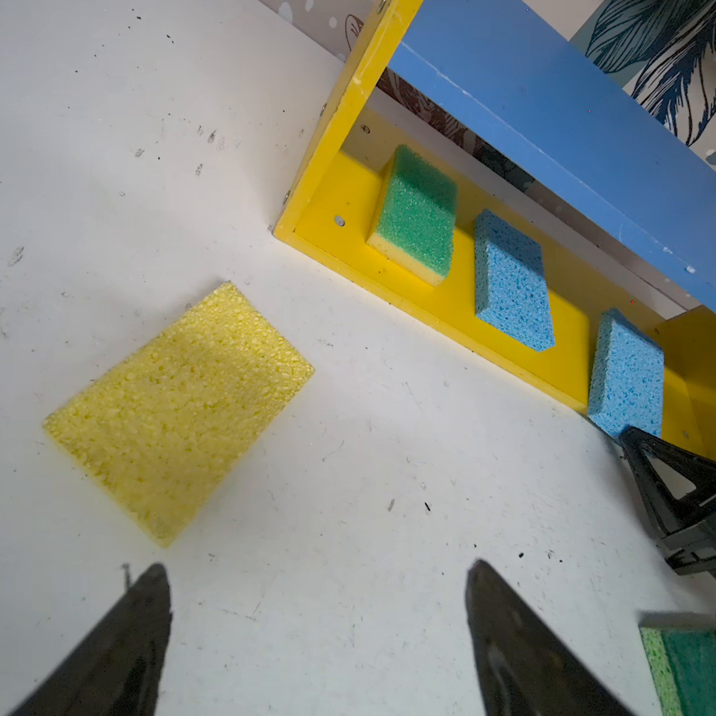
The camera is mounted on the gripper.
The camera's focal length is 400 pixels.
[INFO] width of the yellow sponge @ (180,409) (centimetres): 7
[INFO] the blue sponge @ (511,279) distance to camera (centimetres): 37
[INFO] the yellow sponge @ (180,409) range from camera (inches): 8
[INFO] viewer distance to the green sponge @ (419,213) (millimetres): 336
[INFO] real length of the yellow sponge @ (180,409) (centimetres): 12
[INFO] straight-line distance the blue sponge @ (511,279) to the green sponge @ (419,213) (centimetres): 11
